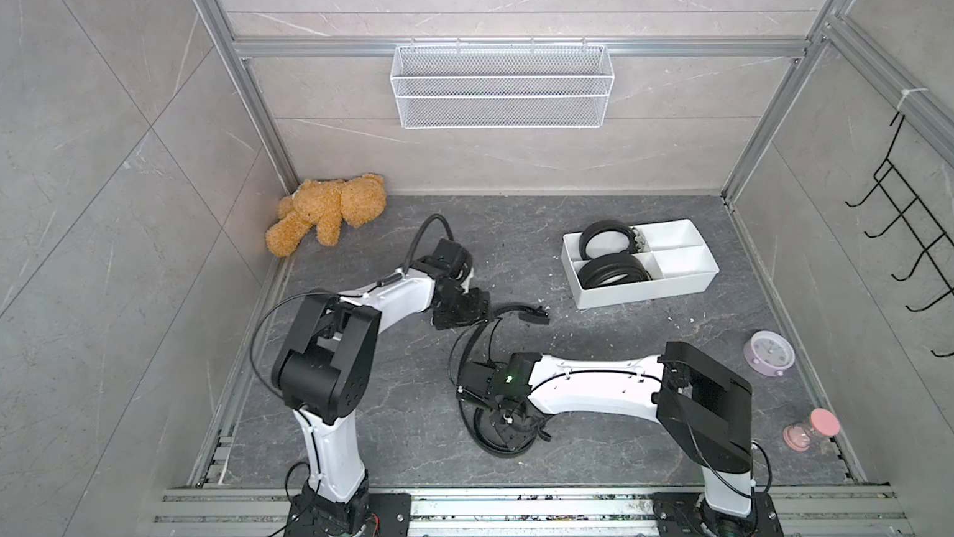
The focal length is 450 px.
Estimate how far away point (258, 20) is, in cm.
90.7
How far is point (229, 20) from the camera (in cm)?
90.5
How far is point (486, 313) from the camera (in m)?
0.880
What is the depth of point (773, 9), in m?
0.896
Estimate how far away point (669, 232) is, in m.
1.063
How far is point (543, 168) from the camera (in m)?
1.214
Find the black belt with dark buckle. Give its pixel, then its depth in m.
(603, 269), 0.939 m
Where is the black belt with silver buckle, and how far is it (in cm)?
(601, 226), 103.0 cm
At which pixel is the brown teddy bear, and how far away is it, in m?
(323, 204), 1.078 m
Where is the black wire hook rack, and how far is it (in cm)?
(915, 231), 72.8 cm
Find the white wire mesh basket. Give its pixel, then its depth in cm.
(429, 93), 95.6 cm
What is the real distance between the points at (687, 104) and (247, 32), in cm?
97.6
